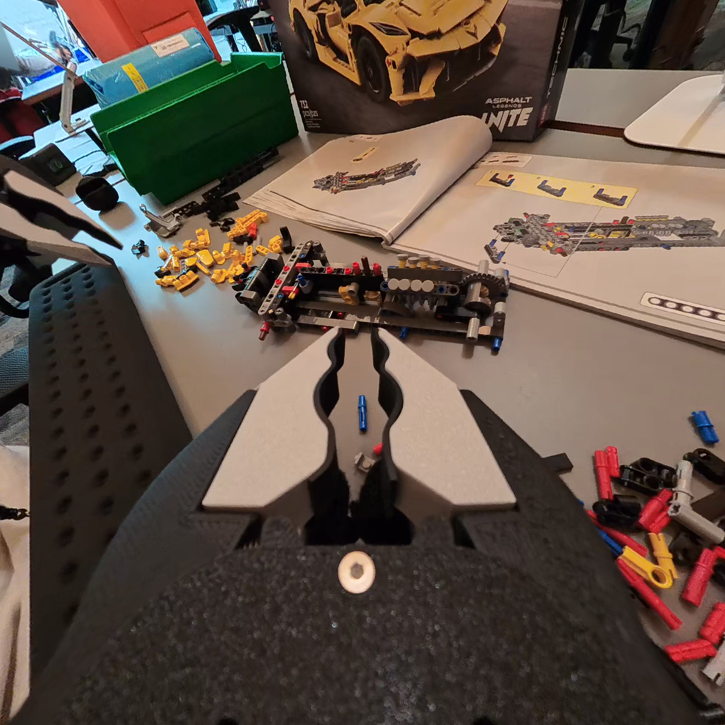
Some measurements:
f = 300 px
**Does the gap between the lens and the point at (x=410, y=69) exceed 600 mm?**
no

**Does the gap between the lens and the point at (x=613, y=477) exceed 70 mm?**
yes

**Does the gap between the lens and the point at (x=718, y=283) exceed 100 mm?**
yes

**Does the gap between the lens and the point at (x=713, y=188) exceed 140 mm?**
yes

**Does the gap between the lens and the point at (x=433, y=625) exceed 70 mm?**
no

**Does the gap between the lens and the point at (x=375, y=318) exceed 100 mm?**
yes

